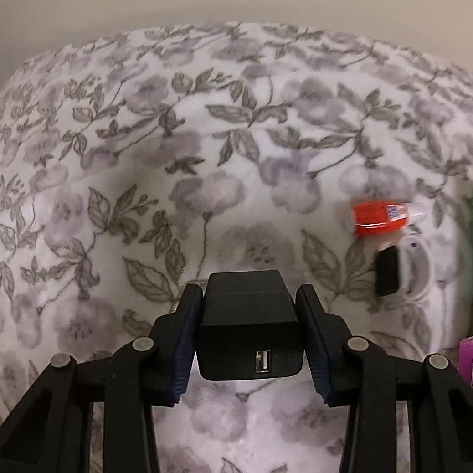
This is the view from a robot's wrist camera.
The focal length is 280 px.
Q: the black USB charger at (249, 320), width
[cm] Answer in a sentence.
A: The black USB charger at (249, 320) has a width of 3.7 cm.
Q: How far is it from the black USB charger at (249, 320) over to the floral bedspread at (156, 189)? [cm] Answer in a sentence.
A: Measured point to point, the black USB charger at (249, 320) and the floral bedspread at (156, 189) are 19.2 cm apart.
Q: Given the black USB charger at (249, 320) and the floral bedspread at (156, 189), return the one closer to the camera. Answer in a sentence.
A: The nearer to the camera, of the black USB charger at (249, 320) and the floral bedspread at (156, 189), is the black USB charger.
